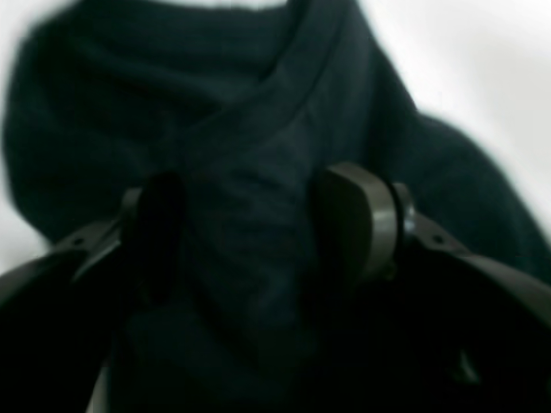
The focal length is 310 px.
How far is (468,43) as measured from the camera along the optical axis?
0.164 metres

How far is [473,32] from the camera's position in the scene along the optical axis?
16.4cm

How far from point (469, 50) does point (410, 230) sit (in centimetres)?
13.8

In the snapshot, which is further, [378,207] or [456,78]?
[456,78]

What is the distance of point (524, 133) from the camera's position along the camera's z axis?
156 millimetres

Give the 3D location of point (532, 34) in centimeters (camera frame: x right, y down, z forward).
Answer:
(13.0, -8.7, 16.1)

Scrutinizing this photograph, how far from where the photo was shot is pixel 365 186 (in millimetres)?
82

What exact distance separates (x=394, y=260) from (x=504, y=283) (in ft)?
0.081

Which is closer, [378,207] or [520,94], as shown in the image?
[378,207]

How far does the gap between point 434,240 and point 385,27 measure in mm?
142

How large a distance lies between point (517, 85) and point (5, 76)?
0.920ft

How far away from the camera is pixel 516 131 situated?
0.512 feet

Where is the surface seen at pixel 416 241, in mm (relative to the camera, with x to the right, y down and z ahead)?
(34, 9, 77)

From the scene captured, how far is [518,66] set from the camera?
160 mm

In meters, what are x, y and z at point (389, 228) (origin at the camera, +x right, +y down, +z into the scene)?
(0.028, 0.005, 0.078)

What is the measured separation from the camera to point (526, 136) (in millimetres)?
155

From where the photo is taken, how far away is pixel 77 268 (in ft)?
0.226

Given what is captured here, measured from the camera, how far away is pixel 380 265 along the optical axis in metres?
0.080

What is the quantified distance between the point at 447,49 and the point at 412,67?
0.068 ft
